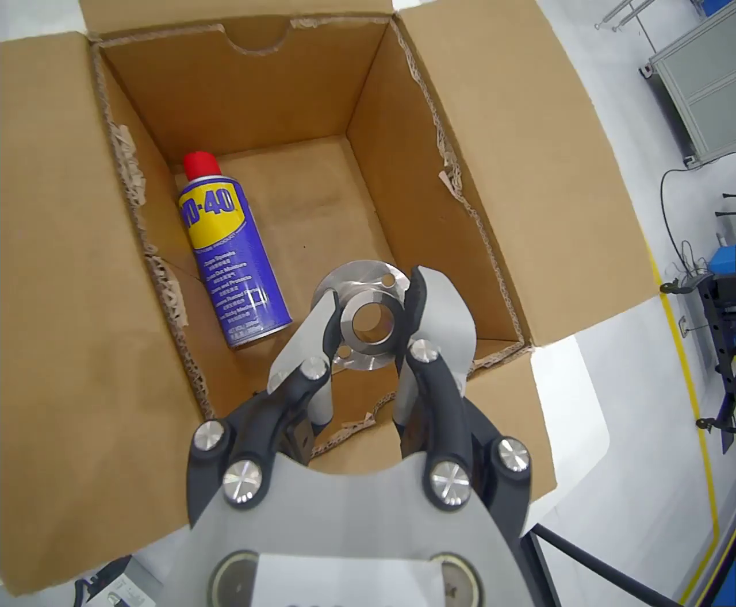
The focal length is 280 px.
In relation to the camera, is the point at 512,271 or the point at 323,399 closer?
the point at 323,399

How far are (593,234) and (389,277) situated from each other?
8.12 inches

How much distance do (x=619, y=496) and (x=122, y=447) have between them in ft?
7.068

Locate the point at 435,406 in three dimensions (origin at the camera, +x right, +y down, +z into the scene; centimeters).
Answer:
(2.1, 3.0, 7.3)

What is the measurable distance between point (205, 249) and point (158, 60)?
0.474ft

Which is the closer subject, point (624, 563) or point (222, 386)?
point (222, 386)

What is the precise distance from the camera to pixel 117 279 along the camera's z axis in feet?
0.462

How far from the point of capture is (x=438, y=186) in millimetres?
251

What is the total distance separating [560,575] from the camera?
3.688 ft

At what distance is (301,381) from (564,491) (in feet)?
1.835

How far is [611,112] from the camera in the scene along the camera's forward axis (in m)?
1.739

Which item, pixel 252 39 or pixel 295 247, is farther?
pixel 295 247

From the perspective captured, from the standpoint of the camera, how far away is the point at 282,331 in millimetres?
312

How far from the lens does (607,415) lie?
52.20 inches

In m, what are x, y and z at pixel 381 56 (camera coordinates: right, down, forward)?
(0.024, -0.228, 0.251)

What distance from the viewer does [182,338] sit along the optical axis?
0.497ft

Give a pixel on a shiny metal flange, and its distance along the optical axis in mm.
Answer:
[362,279], 132 mm

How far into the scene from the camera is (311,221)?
0.339 m
